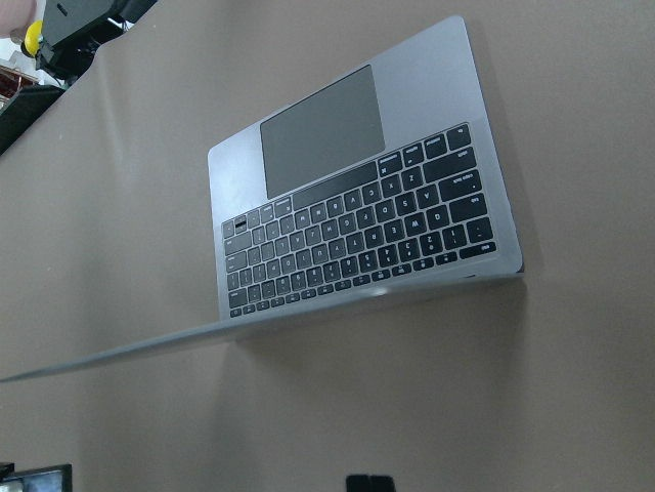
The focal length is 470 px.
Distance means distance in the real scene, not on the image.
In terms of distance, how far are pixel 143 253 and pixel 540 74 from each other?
0.488m

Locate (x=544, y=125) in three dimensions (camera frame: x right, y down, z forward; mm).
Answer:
(152, -84, 333)

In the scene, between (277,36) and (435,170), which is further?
(277,36)

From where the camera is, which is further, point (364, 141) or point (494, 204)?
point (364, 141)

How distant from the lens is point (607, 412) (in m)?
0.291

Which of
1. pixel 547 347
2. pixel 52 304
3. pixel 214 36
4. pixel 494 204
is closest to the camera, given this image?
pixel 547 347

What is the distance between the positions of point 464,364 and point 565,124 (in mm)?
183

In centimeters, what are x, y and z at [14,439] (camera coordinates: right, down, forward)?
(-49.9, 31.0, 74.8)

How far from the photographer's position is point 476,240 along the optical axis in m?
0.342

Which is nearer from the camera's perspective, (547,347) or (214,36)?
(547,347)

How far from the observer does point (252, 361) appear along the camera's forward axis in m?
0.470

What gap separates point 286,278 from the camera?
1.459 ft

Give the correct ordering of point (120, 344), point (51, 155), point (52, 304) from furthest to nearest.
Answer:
point (51, 155)
point (52, 304)
point (120, 344)

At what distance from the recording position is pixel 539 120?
1.101 feet

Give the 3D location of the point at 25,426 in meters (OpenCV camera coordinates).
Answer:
(-0.473, 0.284, 0.734)

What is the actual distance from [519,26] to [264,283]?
30.6 centimetres

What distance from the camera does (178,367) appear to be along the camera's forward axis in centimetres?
53.5

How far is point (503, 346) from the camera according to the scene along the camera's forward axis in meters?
0.331

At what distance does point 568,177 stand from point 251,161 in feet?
0.989

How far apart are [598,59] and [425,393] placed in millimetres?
265

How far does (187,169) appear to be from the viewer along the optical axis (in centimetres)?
57.0

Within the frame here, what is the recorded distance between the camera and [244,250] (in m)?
0.484

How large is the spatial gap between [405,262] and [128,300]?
40.2cm
